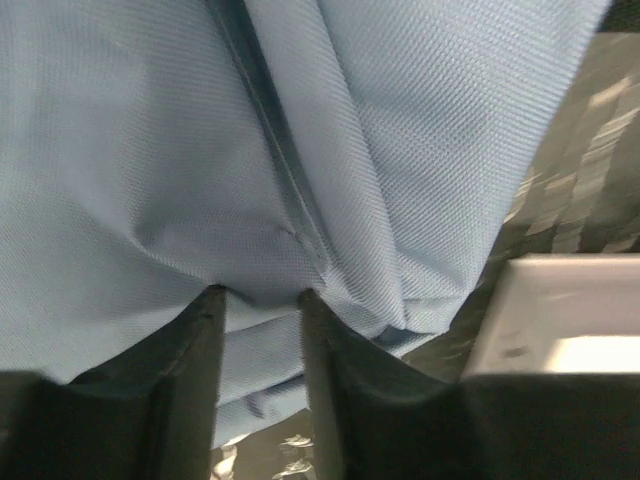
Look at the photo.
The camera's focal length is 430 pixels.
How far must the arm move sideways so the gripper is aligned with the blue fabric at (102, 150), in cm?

Left 4.8 centimeters.

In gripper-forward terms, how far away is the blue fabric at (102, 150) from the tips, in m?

0.023 meters.

